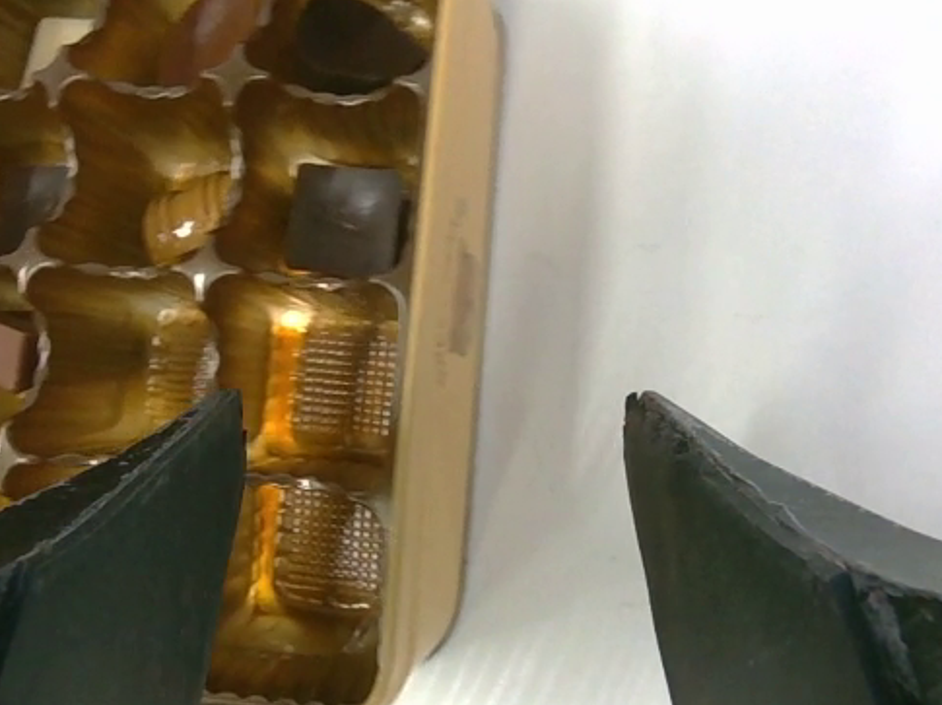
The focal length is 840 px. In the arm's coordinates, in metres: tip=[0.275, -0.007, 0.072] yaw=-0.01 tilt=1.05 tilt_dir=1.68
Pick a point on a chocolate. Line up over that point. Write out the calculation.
Chocolate: at (344, 234)
Spot straight below the gripper: (458, 413)
Offset right in the image ≈ -0.027 m
Offset up in the image ≈ 0.042 m
Image right, in the arm's axes = (cos(yaw), sin(yaw)) = (cos(-0.01), sin(-0.01)) = (1.000, -0.010)
Image up, in the arm's axes = (-sin(yaw), cos(yaw)) = (0.010, 1.000)
Move = offset right × image right + offset up × image up = -0.027 × (1.000, -0.010) + 0.042 × (0.010, 1.000) = (-0.027, 0.042) m
Goal = tip + move = (0.275, -0.007) + (-0.027, 0.042) = (0.248, 0.035) m
Length of the move = √((-0.027)² + 0.042²) = 0.050 m
Lined up to begin with (within 0.02 m)? 0.050 ≥ 0.02, so no
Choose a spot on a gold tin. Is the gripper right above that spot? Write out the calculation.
Gold tin: at (24, 189)
Spot straight below the gripper: (458, 413)
Offset right in the image ≈ -0.112 m
Offset up in the image ≈ 0.058 m
Image right, in the arm's axes = (cos(yaw), sin(yaw)) = (cos(-0.01), sin(-0.01)) = (1.000, -0.010)
Image up, in the arm's axes = (-sin(yaw), cos(yaw)) = (0.010, 1.000)
Move = offset right × image right + offset up × image up = -0.112 × (1.000, -0.010) + 0.058 × (0.010, 1.000) = (-0.111, 0.059) m
Goal = tip + move = (0.275, -0.007) + (-0.111, 0.059) = (0.164, 0.052) m
Length of the move = √((-0.111)² + 0.059²) = 0.126 m
Lined up (within 0.02 m)? 0.126 ≥ 0.02, so no
